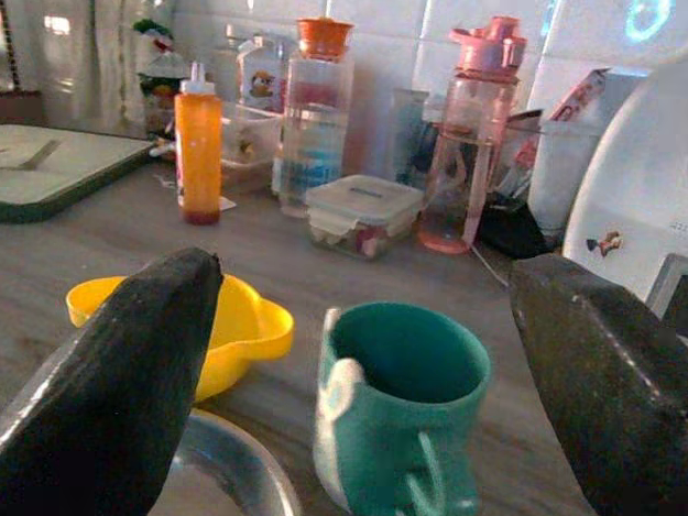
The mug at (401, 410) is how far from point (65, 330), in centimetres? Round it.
Roughly 27 cm.
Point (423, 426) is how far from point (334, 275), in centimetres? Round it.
Roughly 28 cm.
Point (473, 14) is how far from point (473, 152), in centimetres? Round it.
Roughly 26 cm.
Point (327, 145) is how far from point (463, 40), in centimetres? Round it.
Roughly 20 cm.
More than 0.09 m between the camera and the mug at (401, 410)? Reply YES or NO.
YES
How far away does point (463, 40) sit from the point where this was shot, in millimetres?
Depth: 478 mm.
